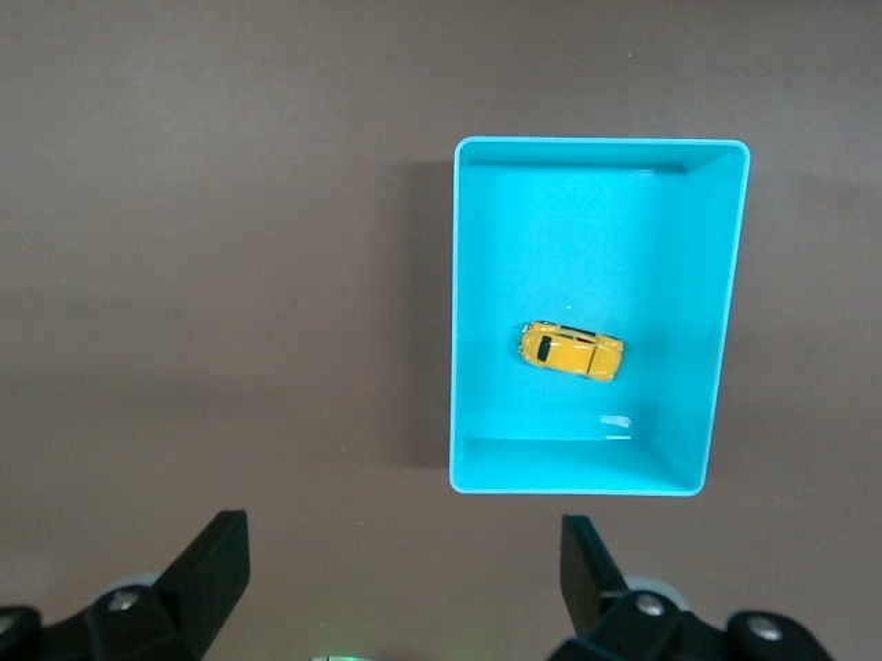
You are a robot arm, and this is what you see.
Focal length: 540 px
[request] Which way should the end effector shift to line up with the bin at pixel (590, 477), left or right?
[reply] right
[request] How far left or right of the fingertips is the car at pixel (571, 350)? Roughly is fine.
[reply] right 6 inches
[request] How deep is the car at pixel (571, 350) relative to the fingertips, in the gripper's pointing direction? Roughly is fine.
[reply] approximately 15 inches
